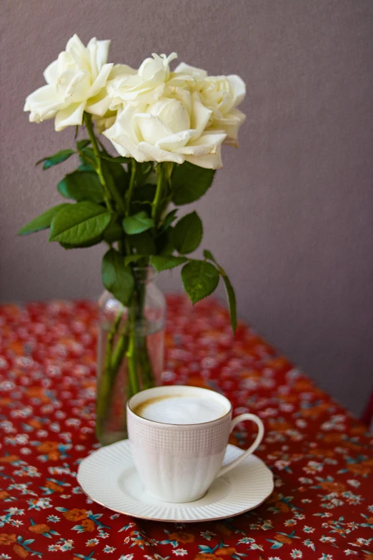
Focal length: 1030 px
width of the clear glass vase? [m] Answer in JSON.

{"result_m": 0.060}

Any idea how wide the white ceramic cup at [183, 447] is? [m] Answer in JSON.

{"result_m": 0.092}

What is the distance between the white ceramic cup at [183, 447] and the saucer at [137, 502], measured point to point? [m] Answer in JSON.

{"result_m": 0.064}

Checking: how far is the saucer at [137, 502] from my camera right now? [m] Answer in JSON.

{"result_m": 0.825}

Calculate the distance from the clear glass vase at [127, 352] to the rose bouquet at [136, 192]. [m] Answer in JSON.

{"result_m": 0.146}

